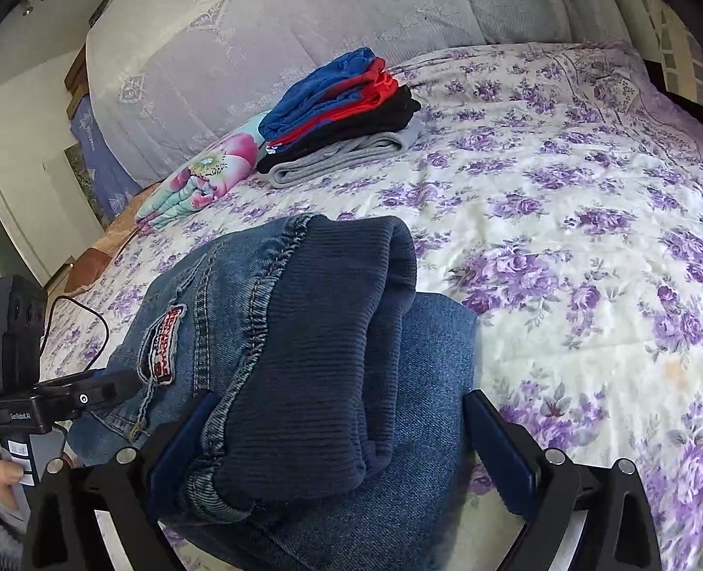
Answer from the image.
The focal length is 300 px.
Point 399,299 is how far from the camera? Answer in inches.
Approximately 4.7 inches
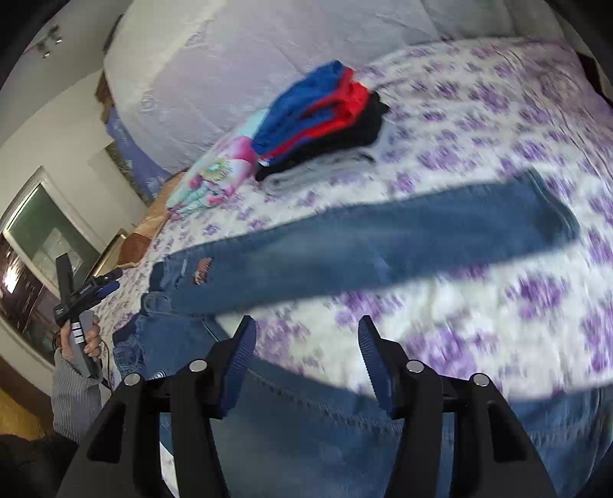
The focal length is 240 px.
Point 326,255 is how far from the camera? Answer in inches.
Approximately 9.6 inches
